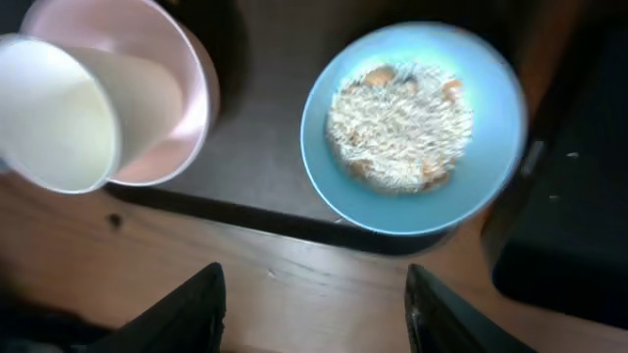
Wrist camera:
Estimate where the white cup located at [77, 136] is relative to the camera in 3D, returning x, y, z in millimeters with axes x right, y down, z forward. Answer: (-124, -20, 167)
What would the coordinates of the rice be in the camera's reference frame (x right, y down, z forward), in millimeters? Answer: (59, -37, 212)
